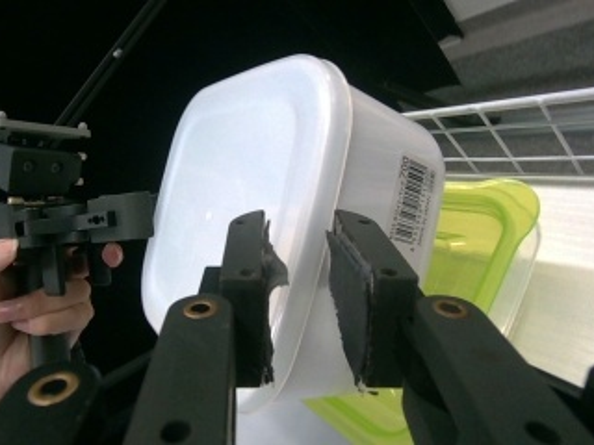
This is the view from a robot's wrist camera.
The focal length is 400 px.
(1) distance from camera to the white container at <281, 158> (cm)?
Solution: 12.3 centimetres
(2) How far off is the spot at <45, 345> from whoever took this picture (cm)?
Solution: 24.5 centimetres
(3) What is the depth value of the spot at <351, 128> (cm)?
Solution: 11.2 centimetres
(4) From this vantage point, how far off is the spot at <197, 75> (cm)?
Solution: 117.6 centimetres
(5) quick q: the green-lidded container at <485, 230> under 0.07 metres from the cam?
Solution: no
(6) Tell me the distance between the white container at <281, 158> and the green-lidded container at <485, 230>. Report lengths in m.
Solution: 0.093 metres
